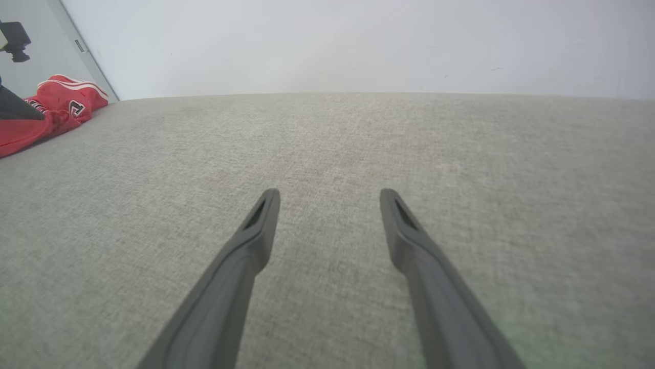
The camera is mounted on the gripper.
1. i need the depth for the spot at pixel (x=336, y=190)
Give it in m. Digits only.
0.137
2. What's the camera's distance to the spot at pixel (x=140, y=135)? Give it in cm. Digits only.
24.6
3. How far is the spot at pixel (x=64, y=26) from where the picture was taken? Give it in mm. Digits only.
634
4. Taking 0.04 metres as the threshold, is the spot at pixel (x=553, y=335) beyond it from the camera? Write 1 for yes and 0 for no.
1
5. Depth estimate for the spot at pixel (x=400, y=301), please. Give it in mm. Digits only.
86
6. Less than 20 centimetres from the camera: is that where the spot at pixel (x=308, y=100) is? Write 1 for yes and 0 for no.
0
